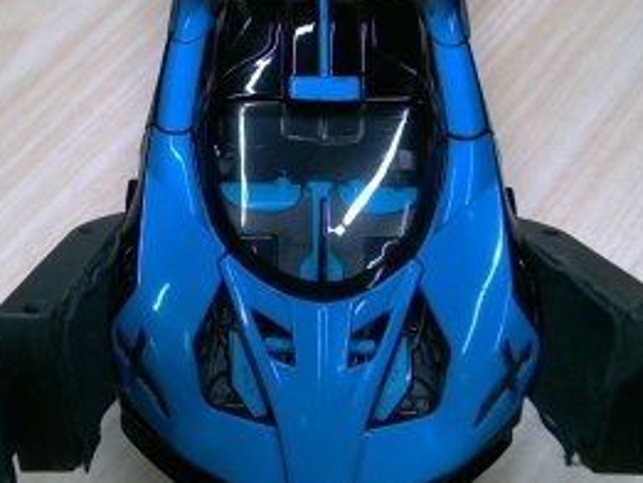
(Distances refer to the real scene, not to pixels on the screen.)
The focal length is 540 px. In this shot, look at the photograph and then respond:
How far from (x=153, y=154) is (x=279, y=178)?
0.02m

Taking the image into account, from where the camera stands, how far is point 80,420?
6.7 centimetres

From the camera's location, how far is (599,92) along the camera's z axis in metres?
0.14

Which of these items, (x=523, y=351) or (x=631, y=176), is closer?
(x=523, y=351)

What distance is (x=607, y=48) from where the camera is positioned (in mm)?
147

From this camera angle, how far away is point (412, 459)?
71 mm

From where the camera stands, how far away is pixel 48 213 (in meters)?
0.12

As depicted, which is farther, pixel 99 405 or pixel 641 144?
pixel 641 144

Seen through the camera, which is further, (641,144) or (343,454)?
(641,144)

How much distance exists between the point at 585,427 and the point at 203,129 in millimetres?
68

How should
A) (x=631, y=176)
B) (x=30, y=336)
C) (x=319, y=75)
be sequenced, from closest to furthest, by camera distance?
(x=30, y=336)
(x=319, y=75)
(x=631, y=176)

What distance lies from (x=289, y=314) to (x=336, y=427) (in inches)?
0.62

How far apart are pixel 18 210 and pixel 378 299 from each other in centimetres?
8.8

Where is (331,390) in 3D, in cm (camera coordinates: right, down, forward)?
(0.1, 2.0, 7.2)

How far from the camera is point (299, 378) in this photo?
72 mm

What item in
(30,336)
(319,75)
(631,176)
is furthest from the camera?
(631,176)

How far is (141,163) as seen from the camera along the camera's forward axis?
0.08 metres

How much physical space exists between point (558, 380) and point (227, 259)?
50 mm

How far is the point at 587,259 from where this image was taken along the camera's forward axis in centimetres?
8.0

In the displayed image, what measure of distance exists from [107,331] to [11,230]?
5.7 cm

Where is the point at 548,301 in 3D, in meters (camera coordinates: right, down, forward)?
(0.032, 0.009, 0.081)

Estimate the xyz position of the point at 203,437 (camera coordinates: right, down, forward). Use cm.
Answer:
(-1.6, 2.6, 7.0)

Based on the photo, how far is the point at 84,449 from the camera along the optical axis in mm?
68
